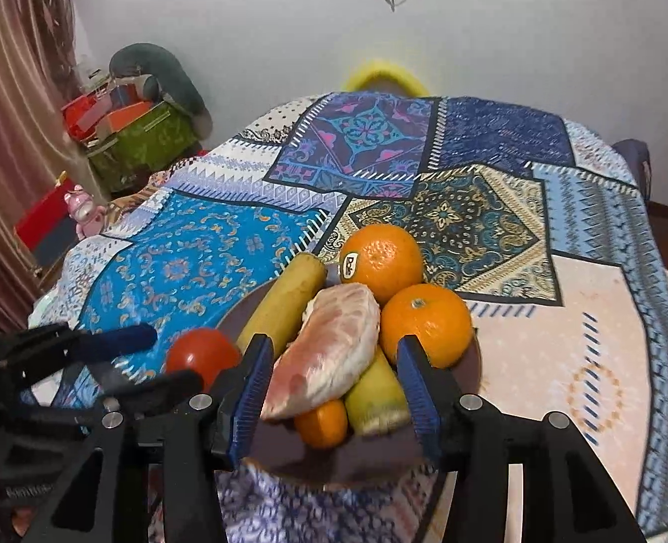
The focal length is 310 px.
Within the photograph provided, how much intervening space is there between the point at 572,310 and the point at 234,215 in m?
0.380

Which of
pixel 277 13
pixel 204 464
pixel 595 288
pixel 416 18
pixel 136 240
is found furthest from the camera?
pixel 277 13

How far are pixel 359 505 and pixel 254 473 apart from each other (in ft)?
0.236

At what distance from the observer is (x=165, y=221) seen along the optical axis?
379 millimetres

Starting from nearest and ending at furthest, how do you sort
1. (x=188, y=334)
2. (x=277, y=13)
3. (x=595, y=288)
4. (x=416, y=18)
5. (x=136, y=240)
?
(x=188, y=334) → (x=595, y=288) → (x=136, y=240) → (x=416, y=18) → (x=277, y=13)

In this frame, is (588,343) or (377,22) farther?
(377,22)

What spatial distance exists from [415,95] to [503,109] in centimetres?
77.4

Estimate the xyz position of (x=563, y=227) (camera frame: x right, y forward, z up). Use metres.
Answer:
(0.248, 0.263, 0.047)

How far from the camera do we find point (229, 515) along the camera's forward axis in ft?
0.480

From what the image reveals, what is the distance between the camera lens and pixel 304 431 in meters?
0.153

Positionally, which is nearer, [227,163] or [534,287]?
[534,287]

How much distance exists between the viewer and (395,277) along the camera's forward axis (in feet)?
0.705

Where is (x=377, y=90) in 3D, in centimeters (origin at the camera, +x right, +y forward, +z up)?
(16.8, 104.6, 70.0)

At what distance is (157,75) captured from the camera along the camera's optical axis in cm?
105.0

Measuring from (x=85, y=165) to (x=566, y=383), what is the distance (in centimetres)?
185.4

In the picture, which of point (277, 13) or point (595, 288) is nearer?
point (595, 288)

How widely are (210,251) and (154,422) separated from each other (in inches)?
10.64

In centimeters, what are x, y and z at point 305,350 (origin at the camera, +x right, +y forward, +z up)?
(-1.5, 16.3, -4.3)

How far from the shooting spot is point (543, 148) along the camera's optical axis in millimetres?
318

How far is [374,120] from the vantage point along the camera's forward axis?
1.428 feet

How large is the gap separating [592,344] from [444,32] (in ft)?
3.676

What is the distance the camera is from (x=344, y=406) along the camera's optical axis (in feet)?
0.519

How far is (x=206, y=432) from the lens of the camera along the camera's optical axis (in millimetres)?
67
